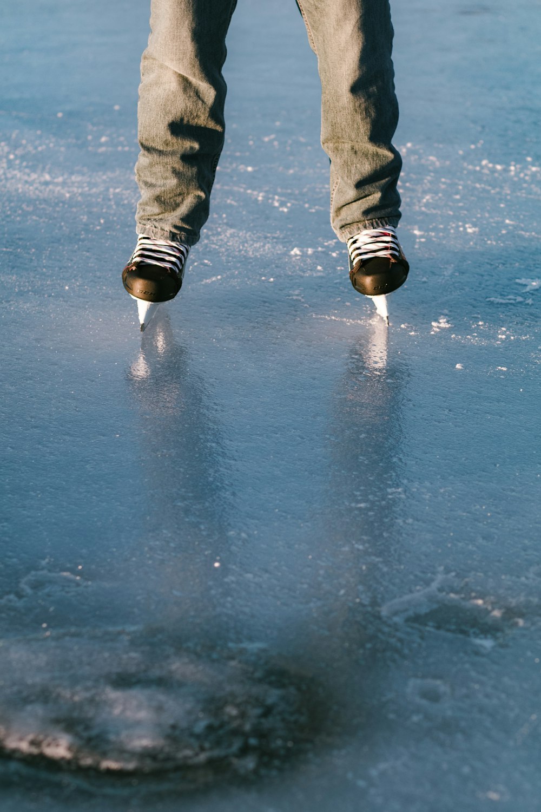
Taking depth into account, what's the distance between the jean cuff at (166, 234) and the ice skate at (377, 264)?
0.37 metres.
I'm about to grab the ice skate at (377, 264). How wide is it?
0.10 metres.
Need the skate toe cap at (151, 282)'s length.
0.10 metres.
